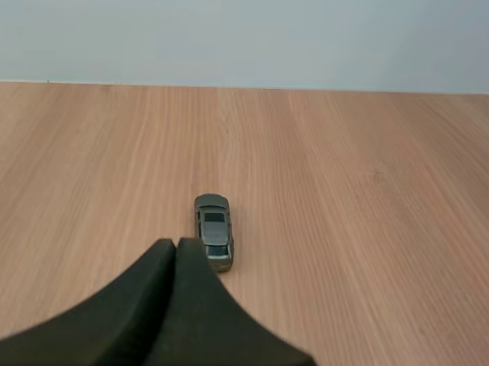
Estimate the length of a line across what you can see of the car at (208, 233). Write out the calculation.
Physical size ≈ 2.5 cm
Opposite edges: (195, 235), (231, 230)
Size in pixels = sqrt((231 - 195)^2 + (235 - 230)^2) = 36 px
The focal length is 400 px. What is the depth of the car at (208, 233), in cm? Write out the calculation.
Distance from the camera = focal length * physical size / size in pixels = 400 * 2.5 / 36 = 27.8 cm
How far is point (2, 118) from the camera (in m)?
0.411
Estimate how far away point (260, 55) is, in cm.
46.9
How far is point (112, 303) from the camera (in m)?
0.073
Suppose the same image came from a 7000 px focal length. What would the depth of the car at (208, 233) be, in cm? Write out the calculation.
Distance from the camera = focal length * physical size / size in pixels = 7000 * 2.5 / 36 = 486.1 cm
